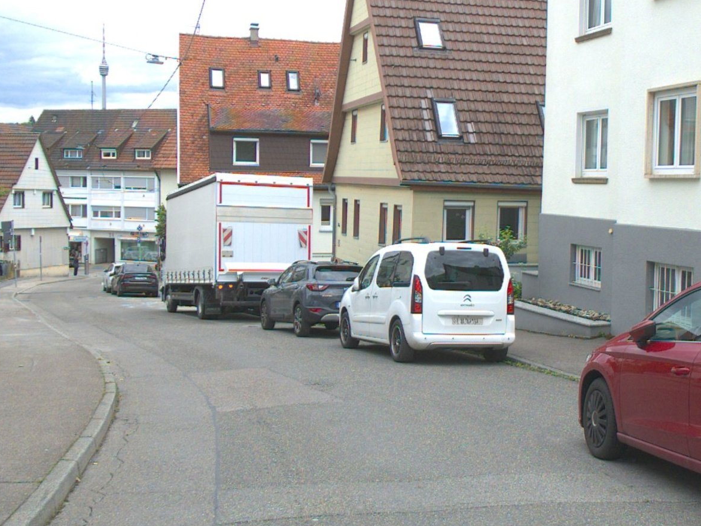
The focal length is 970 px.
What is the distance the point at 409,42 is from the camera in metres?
27.0

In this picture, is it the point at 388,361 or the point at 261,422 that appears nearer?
the point at 261,422

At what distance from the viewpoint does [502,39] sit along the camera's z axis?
27806mm

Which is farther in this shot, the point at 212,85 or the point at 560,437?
the point at 212,85

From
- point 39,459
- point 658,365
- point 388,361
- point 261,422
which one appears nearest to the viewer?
point 658,365

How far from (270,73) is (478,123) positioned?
24200 millimetres

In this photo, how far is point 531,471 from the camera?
701cm

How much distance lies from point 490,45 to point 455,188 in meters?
5.14

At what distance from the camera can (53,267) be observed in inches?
2972

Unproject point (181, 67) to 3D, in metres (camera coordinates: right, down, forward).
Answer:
(-8.22, -9.08, 47.83)

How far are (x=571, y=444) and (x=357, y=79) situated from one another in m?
23.3

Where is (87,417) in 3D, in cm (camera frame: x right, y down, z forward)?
(-244, 138, 924)

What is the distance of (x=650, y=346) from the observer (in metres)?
6.77

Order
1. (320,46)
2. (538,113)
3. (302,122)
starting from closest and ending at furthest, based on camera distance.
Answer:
(538,113), (302,122), (320,46)

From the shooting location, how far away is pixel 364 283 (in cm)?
1662

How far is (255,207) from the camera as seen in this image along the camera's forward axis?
24844 mm

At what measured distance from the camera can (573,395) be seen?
11235 mm

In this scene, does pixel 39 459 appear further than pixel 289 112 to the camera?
No

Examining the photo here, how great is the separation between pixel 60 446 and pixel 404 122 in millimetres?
18806

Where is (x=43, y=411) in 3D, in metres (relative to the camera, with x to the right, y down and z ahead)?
(-2.94, 1.36, 9.54)

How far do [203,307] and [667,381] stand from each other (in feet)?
70.3

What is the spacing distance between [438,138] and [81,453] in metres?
19.2

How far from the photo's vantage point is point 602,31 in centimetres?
1966
